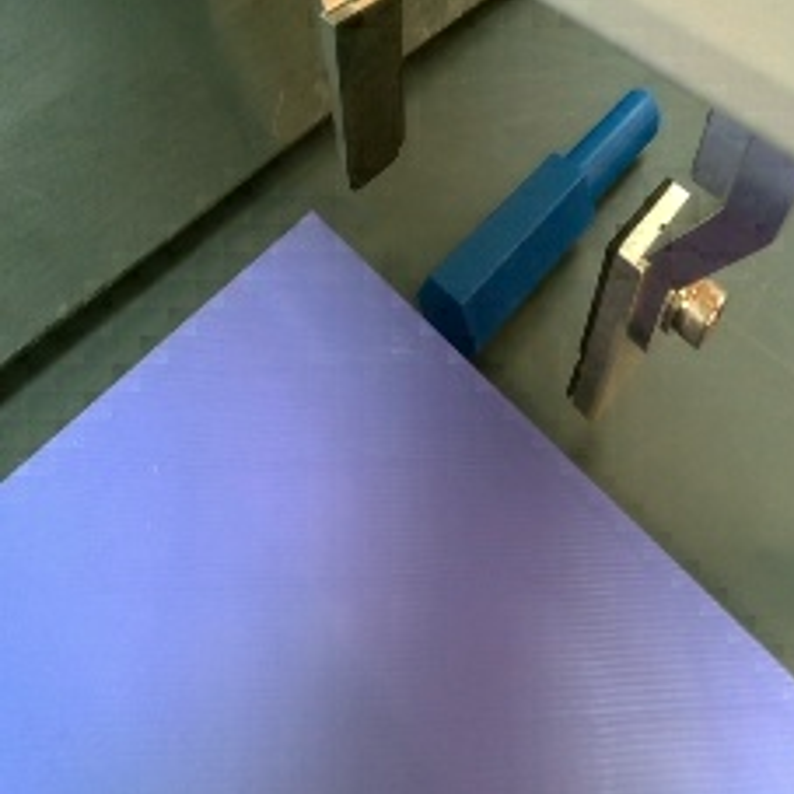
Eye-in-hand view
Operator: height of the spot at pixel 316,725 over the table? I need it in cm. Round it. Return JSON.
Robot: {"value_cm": 5}
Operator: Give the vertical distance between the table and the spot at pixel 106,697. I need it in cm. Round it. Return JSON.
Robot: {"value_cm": 5}
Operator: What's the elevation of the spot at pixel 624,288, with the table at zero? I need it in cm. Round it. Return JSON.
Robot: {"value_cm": 5}
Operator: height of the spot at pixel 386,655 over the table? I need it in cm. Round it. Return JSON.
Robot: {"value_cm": 5}
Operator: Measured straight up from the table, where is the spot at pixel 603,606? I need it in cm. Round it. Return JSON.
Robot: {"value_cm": 5}
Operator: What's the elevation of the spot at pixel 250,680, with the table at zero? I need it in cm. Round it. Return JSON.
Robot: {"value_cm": 5}
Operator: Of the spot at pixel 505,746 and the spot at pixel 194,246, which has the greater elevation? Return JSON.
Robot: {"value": "spot at pixel 505,746"}
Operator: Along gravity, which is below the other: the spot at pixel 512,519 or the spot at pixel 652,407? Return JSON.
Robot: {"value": "spot at pixel 652,407"}
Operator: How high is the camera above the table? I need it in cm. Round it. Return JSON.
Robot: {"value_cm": 13}
